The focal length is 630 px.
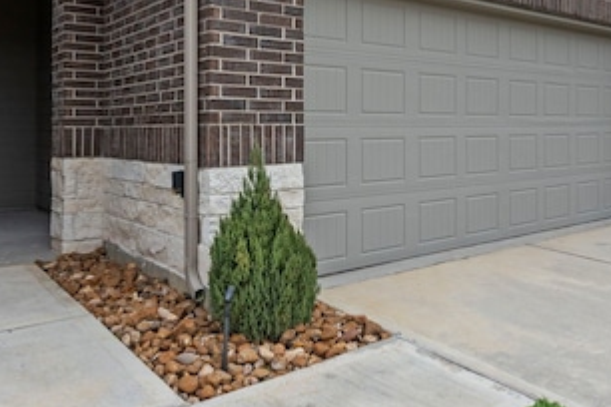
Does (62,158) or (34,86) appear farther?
(34,86)

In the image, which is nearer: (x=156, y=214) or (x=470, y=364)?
(x=470, y=364)

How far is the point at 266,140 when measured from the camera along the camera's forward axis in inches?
170

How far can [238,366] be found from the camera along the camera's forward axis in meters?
3.39

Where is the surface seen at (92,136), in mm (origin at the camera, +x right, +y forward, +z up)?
(-1788, 5586, 593)

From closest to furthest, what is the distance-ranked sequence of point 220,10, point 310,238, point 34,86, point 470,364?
1. point 470,364
2. point 220,10
3. point 310,238
4. point 34,86

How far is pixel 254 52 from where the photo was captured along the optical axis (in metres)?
4.20

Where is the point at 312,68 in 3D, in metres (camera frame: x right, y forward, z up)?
(0.06, 4.70, 1.02)

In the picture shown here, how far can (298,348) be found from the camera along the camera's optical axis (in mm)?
3568

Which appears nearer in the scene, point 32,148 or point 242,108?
point 242,108

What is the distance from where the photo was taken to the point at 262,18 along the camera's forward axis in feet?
13.9

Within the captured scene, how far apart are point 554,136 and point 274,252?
4.25 meters

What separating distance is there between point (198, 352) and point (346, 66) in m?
2.43

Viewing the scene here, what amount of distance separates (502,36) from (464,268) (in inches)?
93.7

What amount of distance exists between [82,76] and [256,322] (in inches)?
120

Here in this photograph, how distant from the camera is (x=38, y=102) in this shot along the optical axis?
26.7ft

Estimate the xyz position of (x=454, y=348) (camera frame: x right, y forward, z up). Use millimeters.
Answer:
(825, 3508, -784)

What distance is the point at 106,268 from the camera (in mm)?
5210

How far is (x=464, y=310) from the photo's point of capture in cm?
415

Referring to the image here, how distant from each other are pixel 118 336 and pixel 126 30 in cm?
249

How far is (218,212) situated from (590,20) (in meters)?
4.87

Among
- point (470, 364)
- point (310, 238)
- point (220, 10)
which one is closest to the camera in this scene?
point (470, 364)

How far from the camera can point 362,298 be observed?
176 inches
